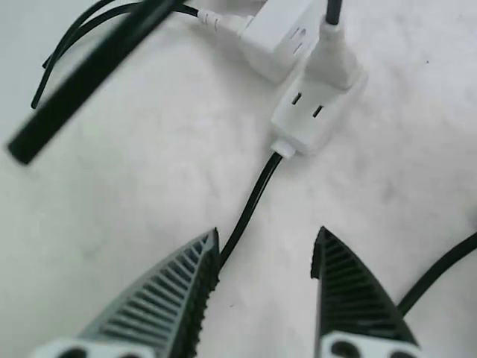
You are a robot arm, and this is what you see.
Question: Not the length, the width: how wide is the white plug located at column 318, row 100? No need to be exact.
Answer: 1 in

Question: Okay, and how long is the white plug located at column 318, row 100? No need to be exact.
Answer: 2 in

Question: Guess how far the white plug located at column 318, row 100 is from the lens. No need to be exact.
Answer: 6 in

